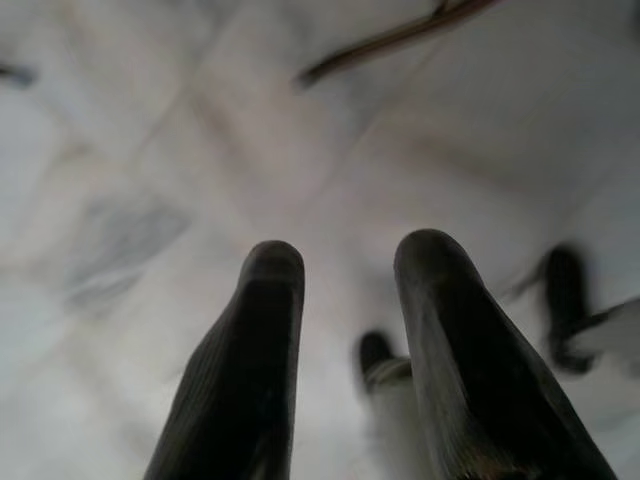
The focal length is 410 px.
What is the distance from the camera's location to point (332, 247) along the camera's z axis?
0.634m

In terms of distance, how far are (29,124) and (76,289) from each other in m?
0.351

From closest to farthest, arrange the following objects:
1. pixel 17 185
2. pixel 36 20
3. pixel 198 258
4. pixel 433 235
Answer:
pixel 433 235 → pixel 198 258 → pixel 17 185 → pixel 36 20

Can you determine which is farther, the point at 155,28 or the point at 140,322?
the point at 155,28

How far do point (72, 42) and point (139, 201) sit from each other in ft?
1.310

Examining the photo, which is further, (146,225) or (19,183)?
(19,183)

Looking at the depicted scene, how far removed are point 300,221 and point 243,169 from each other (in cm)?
12.1

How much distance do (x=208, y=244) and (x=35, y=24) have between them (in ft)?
2.005

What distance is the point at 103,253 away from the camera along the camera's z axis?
0.665m

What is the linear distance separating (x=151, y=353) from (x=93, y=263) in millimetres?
177

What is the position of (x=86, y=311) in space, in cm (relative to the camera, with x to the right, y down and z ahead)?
(-39.2, 11.9, 66.9)

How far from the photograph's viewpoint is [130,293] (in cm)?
65.5

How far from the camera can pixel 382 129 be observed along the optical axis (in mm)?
633

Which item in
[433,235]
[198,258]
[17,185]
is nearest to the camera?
[433,235]

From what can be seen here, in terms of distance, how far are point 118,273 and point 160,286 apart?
2.99 inches

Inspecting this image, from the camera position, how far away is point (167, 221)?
0.649m

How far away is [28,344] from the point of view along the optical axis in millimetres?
692

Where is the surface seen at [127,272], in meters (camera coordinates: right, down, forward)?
(-0.317, 0.053, 0.656)

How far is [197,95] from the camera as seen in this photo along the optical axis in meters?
0.670

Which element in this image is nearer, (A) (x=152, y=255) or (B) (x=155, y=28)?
(A) (x=152, y=255)

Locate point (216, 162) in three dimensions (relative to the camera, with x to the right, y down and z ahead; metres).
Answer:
(-0.170, -0.122, 0.644)

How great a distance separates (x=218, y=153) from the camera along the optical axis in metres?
0.645

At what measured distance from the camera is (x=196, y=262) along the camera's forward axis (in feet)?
2.109
